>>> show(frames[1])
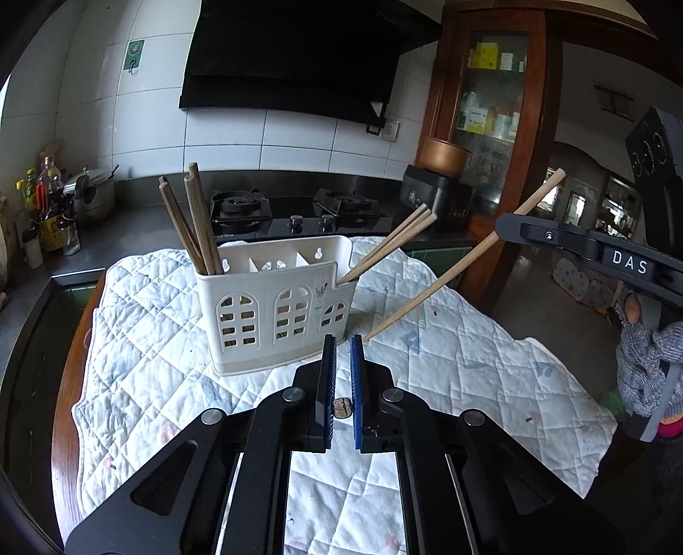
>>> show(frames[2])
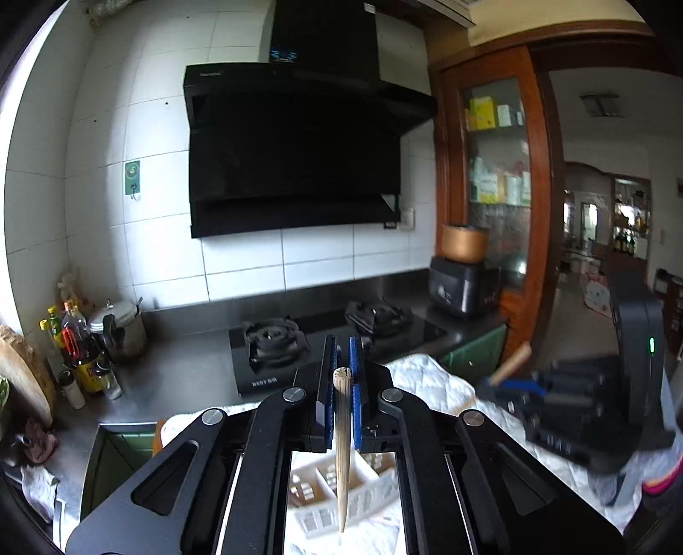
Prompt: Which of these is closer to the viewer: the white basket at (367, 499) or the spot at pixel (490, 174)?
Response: The white basket at (367, 499).

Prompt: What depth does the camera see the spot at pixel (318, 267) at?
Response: 114.1 centimeters.

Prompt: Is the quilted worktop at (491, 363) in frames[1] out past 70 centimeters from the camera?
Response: No.

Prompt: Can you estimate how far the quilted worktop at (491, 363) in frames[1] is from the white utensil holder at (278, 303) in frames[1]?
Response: 35.4 centimeters.

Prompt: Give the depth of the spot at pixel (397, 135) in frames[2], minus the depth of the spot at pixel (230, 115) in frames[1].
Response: 22.2 centimeters.

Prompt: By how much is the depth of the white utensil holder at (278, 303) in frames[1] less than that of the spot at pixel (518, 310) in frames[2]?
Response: 71.9 centimeters.

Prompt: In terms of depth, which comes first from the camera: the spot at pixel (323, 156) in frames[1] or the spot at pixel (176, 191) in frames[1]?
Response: The spot at pixel (176, 191) in frames[1].

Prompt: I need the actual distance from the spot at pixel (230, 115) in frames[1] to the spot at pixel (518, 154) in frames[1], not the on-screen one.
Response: 118.7 centimeters.

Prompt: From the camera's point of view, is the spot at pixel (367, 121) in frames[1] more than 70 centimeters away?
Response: Yes.

